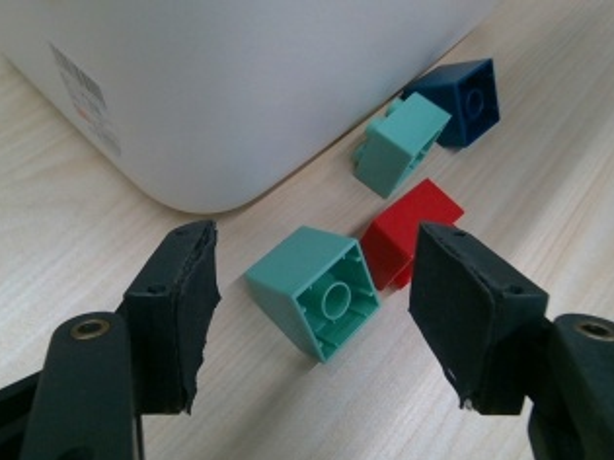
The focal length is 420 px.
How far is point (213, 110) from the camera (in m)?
0.113
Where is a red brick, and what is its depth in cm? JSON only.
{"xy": [404, 234], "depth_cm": 14.5}
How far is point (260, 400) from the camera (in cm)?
14.3
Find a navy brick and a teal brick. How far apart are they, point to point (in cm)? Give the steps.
Navy brick: pixel (462, 96), depth ≈ 19.7 cm
Teal brick: pixel (316, 289), depth ≈ 14.2 cm
Gap across the image ≈ 11.1 cm
Depth gap = 19.7 - 14.2 = 5.5 cm
Distance = √(gap across the image² + depth gap²) = √(11.1² + 5.5²) = 12.4 cm
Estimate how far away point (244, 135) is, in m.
0.126
